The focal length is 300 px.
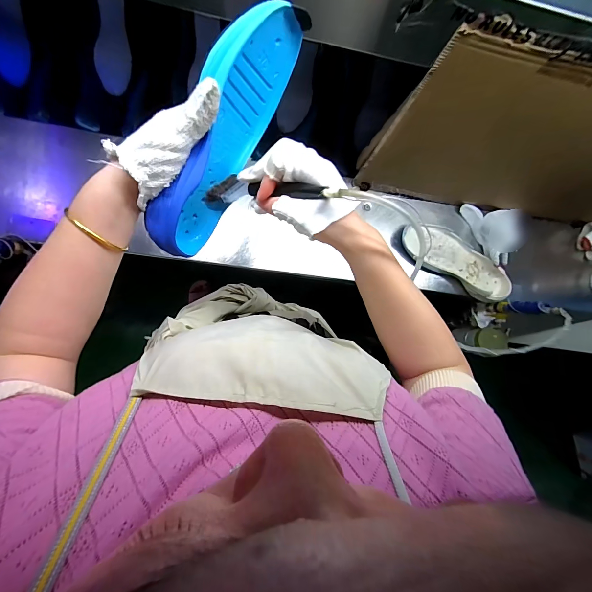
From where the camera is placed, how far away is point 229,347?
274 mm

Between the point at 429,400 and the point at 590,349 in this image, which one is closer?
the point at 429,400

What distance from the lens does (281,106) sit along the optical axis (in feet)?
2.316

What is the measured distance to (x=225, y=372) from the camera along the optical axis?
9.96 inches

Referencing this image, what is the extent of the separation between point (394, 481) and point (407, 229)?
0.595 meters

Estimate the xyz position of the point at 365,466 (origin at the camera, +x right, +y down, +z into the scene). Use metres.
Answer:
(0.048, 0.118, 0.211)

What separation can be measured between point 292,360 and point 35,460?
184mm

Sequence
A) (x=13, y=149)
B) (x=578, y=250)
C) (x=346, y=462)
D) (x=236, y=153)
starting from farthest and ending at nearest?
1. (x=578, y=250)
2. (x=13, y=149)
3. (x=236, y=153)
4. (x=346, y=462)

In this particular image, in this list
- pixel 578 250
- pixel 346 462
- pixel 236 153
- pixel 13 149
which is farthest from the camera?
pixel 578 250

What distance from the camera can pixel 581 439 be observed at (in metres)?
1.575

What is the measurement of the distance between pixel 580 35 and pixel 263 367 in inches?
18.26

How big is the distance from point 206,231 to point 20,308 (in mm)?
191

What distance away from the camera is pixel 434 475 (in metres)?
0.205

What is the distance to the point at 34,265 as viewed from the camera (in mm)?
279

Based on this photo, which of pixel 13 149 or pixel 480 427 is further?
pixel 13 149

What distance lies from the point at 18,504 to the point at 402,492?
0.735 feet

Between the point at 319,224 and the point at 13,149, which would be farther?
the point at 13,149

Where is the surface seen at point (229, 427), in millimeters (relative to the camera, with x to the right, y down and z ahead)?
(-49, 96, 222)

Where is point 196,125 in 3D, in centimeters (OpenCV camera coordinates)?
(-8.9, -15.3, 27.2)

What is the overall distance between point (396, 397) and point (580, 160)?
75.2 cm

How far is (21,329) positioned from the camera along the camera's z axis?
0.275 meters

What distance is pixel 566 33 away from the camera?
314mm

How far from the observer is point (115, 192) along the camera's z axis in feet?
0.922
